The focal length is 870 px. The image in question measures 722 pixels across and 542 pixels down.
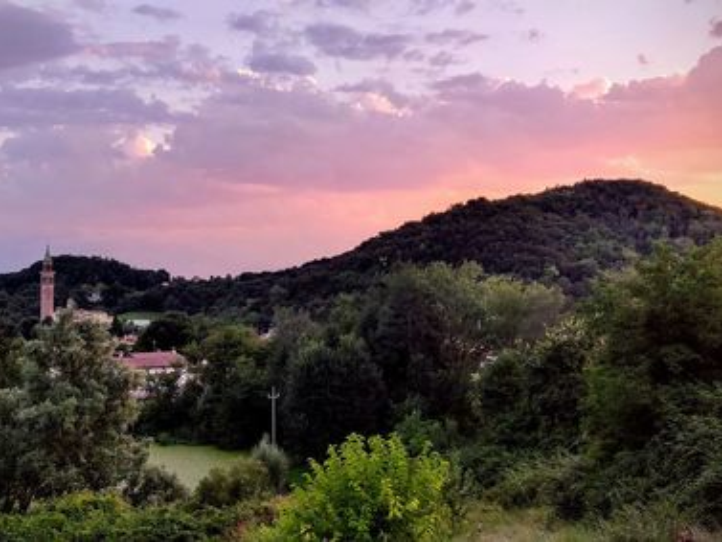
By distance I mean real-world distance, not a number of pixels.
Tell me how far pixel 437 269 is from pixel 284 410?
8.61m

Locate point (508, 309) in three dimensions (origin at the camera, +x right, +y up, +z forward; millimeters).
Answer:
(5758, -1506, 34671)

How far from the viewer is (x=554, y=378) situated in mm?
22451

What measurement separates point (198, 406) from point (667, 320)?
30339 mm

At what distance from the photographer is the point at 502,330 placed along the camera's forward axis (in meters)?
34.7

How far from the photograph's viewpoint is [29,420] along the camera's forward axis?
755 inches

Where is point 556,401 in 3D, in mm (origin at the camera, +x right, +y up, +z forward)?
(4792, -3213, 21864)

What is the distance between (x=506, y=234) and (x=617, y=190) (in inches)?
577

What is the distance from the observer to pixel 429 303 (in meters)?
34.9

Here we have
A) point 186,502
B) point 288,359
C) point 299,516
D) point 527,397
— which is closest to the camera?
point 299,516

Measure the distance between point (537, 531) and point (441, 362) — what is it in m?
24.1

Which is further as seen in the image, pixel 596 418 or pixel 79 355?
pixel 79 355

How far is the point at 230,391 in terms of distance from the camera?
130 ft

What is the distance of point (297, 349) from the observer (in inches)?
1449

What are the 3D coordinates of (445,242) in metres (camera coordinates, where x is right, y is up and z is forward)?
(6.40, 2.20, 67.17)

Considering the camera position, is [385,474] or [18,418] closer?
[385,474]

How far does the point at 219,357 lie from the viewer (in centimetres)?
4288

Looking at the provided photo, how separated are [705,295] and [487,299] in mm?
20499

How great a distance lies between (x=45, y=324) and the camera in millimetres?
21029

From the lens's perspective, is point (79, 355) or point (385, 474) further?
point (79, 355)

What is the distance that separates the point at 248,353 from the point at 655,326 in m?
30.3

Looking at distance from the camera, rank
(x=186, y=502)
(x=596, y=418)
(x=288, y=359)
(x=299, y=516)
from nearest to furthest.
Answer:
1. (x=299, y=516)
2. (x=596, y=418)
3. (x=186, y=502)
4. (x=288, y=359)

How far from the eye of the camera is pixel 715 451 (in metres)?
11.5
